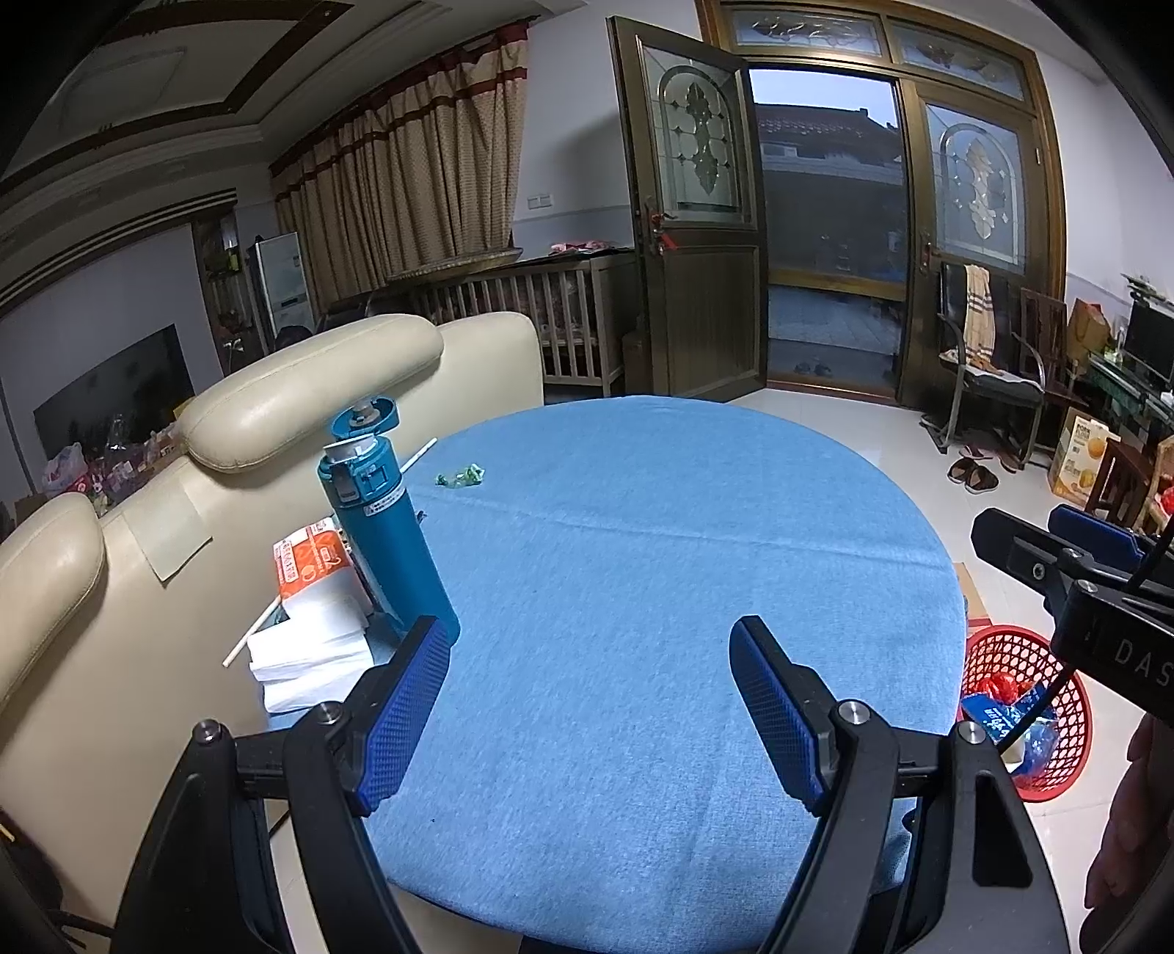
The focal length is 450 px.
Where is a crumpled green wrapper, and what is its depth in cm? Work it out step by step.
Position in the image: (459, 478)
Edges: (436, 484), (484, 472)
Apparent size = √((484 - 436)² + (484 - 472)²) = 49 px
Actual size ≈ 7.9 cm
Depth = focal length · actual size / apparent size = 450 · 7.9 / 49 = 72.6 cm
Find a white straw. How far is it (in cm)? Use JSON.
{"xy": [420, 453], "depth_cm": 77.4}
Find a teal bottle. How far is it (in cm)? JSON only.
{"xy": [386, 529], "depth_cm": 30.6}
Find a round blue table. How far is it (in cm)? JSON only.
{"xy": [660, 551], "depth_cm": 50.1}
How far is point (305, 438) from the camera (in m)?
0.566
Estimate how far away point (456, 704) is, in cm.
34.6
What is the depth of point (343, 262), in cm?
304.3
